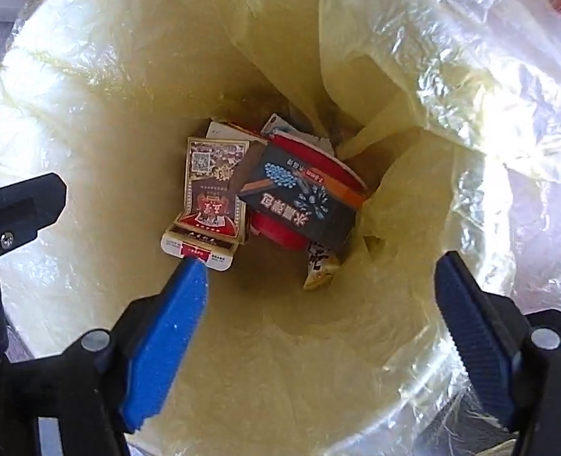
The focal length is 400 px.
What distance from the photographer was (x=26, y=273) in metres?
0.190

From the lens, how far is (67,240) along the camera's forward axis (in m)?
0.223

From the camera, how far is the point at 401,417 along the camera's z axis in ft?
0.479

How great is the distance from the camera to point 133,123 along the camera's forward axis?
0.855 feet

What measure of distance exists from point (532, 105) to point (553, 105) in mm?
10

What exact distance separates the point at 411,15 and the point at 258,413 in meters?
0.185

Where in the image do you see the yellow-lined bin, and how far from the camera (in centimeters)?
(114,46), 19.6 centimeters

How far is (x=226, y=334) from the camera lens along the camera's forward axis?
254 millimetres

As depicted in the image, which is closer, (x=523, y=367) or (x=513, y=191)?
(x=523, y=367)

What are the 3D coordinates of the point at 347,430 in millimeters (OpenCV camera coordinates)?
(25, 85, 151)

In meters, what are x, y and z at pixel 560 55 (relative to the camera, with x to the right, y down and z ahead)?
(0.102, -0.059, 0.111)

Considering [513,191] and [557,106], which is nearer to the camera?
[557,106]

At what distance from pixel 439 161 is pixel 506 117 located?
0.106 feet

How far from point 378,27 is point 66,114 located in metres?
0.182

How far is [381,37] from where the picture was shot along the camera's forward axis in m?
0.120

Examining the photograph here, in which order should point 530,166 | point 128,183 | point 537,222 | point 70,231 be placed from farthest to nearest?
point 128,183 > point 70,231 > point 537,222 > point 530,166

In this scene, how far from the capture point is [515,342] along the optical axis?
73mm

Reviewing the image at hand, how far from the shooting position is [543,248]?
0.170 metres
